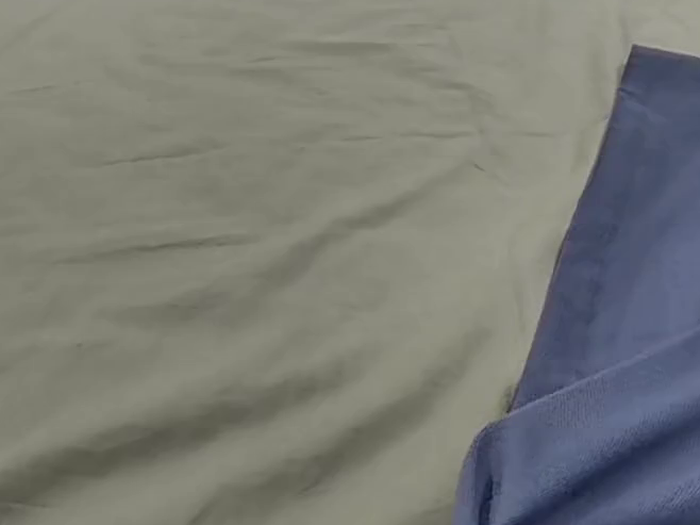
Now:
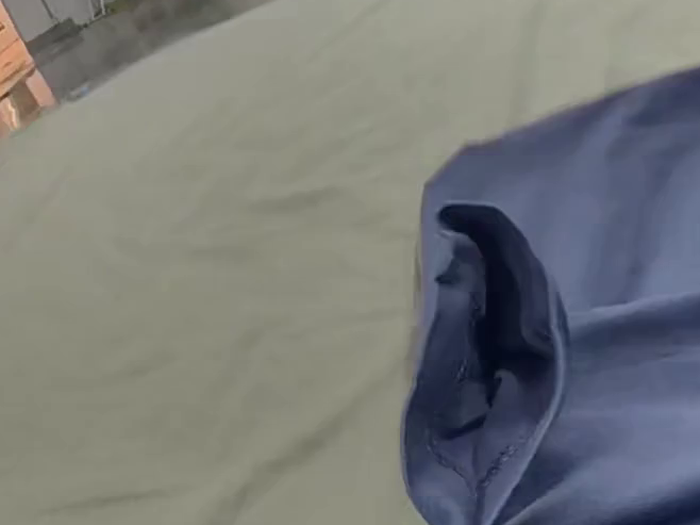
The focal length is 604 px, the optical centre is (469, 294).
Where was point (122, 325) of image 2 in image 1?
[154, 127]
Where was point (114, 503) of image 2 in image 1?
[158, 266]
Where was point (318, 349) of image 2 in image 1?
[380, 162]
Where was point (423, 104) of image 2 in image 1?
[454, 8]
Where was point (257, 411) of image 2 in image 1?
[322, 200]
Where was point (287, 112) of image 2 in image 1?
out of view
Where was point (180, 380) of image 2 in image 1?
[231, 172]
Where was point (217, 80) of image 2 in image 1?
out of view
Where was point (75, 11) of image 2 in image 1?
out of view
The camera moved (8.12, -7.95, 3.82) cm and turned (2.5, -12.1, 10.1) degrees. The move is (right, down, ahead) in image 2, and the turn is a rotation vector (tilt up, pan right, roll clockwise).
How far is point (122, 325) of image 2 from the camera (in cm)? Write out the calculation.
In image 1: (154, 127)
Lens distortion: too large to triangulate
Depth by eye ≈ 34.4 cm
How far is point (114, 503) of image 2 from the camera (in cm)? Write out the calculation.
In image 1: (158, 266)
Lens distortion: too large to triangulate
Depth by eye ≈ 24.5 cm
